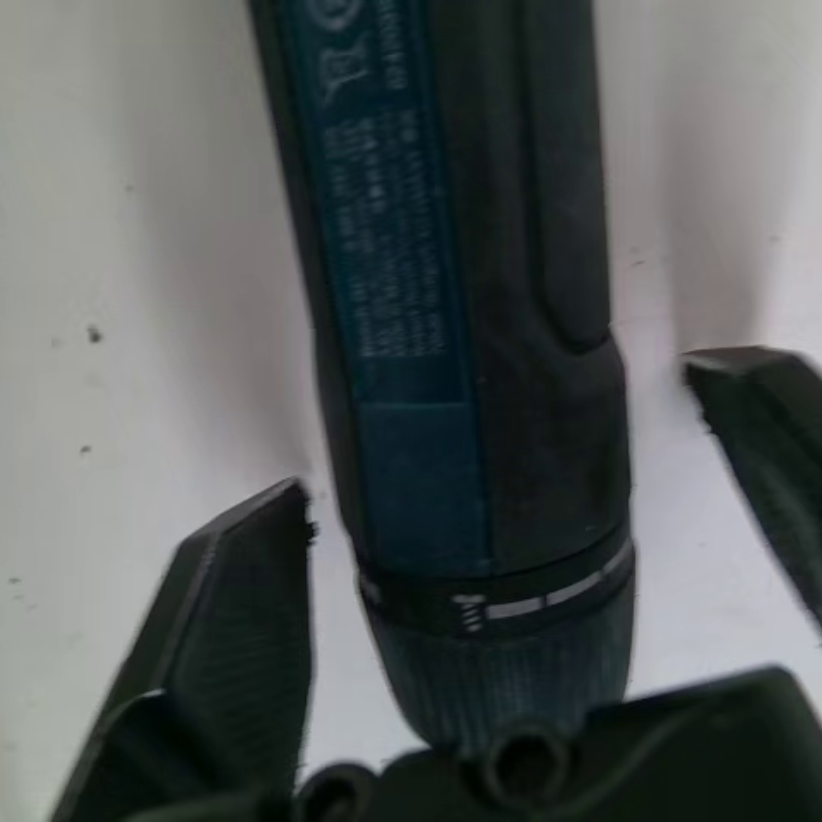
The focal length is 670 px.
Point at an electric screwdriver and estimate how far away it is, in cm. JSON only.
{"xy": [440, 141], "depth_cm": 6.6}
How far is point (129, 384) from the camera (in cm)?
10.8
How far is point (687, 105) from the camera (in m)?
0.09
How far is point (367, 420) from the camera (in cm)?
7.9
